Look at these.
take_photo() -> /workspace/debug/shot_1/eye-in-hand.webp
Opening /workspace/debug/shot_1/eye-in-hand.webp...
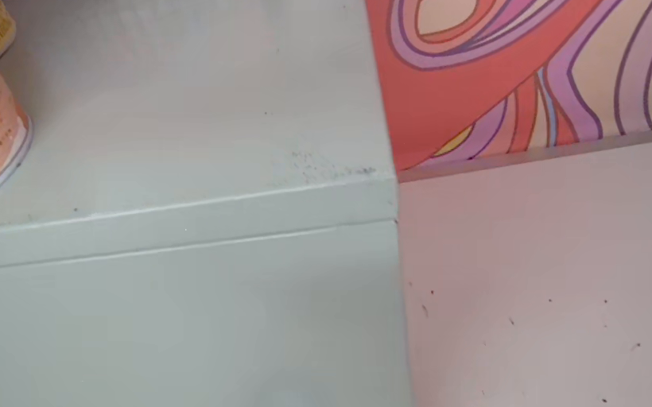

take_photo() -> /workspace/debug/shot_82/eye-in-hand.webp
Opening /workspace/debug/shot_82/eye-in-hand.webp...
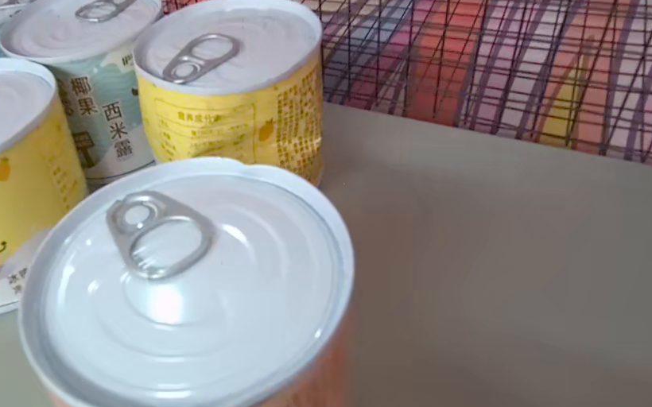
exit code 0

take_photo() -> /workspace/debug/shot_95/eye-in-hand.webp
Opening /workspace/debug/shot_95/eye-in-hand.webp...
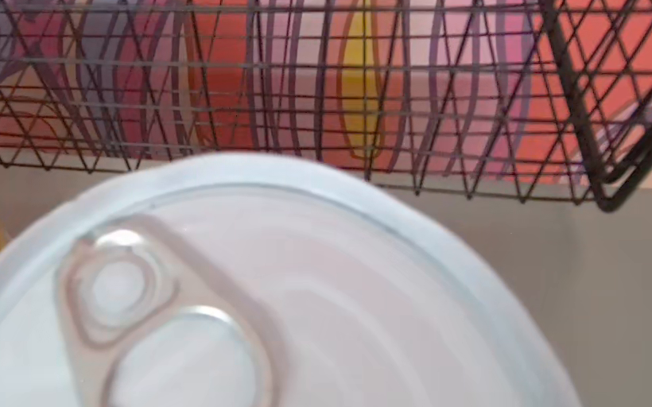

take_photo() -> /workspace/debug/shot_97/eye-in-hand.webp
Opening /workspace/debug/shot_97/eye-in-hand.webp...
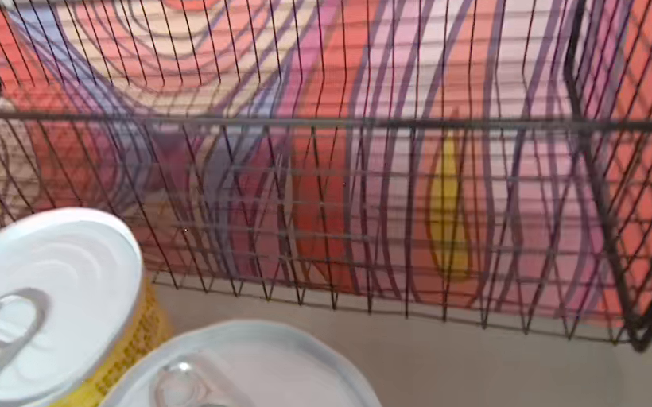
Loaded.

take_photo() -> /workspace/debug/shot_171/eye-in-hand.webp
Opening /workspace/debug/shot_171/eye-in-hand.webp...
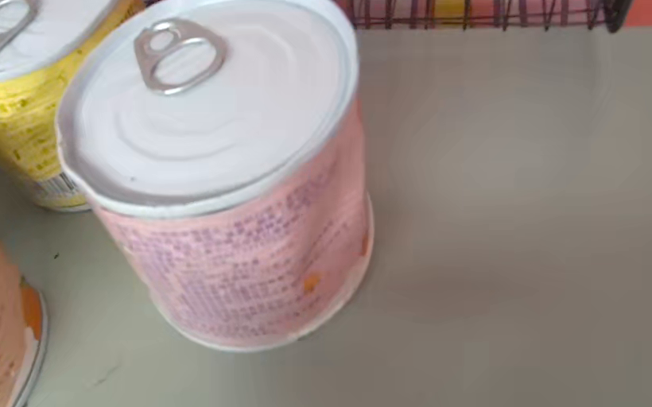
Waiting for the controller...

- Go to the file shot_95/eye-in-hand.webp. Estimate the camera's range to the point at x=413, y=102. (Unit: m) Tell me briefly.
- Estimated at 0.368 m.
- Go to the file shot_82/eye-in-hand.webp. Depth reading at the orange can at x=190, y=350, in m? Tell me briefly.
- It's 0.103 m away.
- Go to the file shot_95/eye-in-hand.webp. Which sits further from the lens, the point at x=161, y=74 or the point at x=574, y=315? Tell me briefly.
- The point at x=161, y=74 is the more distant one.
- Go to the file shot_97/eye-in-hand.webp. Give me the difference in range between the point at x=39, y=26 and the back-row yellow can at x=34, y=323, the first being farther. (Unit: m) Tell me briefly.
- Looks like 0.219 m.
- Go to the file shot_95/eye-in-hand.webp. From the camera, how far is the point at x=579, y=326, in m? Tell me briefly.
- The depth is 0.138 m.
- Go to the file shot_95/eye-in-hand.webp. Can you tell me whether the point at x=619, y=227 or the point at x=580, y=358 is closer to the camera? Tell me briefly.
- The point at x=580, y=358 is closest.
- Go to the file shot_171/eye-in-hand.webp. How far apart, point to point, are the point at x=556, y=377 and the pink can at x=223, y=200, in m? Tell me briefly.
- About 0.091 m, straight-line.
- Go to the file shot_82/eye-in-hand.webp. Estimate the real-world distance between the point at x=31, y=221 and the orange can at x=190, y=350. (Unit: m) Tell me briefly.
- Estimated: 0.107 m.
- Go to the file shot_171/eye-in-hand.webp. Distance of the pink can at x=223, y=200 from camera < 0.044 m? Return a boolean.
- False
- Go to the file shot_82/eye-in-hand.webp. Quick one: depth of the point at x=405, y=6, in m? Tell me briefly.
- The depth is 0.424 m.
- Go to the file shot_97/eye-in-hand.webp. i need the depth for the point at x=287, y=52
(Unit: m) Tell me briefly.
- 0.358 m.
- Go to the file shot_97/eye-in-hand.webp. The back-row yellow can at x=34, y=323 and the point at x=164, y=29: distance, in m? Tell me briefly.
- Straight line: 0.258 m.
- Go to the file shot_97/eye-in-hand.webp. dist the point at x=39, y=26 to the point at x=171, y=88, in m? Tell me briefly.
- About 0.110 m, straight-line.
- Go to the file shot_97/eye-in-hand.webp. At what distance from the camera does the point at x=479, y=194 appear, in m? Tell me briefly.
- About 0.408 m from the camera.
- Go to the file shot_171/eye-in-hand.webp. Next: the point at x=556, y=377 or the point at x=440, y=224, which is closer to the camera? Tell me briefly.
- Should be the point at x=556, y=377.
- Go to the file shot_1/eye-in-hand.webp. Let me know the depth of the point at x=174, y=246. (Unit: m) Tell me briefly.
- I'd say 0.194 m.
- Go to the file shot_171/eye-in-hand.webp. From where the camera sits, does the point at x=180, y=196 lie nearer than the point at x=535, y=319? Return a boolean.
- True
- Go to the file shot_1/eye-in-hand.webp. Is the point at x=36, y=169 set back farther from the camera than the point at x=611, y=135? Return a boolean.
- False
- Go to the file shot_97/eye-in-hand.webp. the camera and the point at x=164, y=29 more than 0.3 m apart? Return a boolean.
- True
